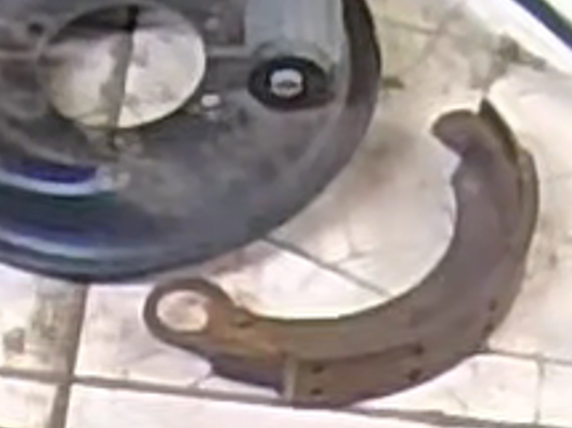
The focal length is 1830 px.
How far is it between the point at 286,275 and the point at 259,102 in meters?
0.090

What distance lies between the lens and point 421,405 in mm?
906

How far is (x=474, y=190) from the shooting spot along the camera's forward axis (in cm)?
96.2

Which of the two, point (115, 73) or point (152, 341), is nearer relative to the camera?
point (152, 341)

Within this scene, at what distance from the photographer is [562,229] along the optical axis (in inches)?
37.91

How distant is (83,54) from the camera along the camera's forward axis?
1.028 m

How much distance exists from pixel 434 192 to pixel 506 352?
0.100 meters

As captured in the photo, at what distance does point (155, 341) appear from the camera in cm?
90.5

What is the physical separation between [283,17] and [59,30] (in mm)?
140

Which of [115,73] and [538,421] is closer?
[538,421]

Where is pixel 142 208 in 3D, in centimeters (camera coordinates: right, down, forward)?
(-7.2, -0.3, 91.9)

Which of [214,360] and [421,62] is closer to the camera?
[214,360]

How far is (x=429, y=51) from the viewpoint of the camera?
1.056 metres

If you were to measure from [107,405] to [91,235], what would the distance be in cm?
9.1

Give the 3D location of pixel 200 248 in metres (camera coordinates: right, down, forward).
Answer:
(-0.043, 0.017, 0.919)

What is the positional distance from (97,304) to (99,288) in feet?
0.038

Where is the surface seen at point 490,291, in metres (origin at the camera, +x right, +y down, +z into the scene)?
(0.101, 0.038, 0.917)

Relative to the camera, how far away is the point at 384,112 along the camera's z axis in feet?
3.330

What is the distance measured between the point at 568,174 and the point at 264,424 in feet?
0.745

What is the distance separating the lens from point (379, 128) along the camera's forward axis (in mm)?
1002

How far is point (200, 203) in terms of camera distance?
922 mm
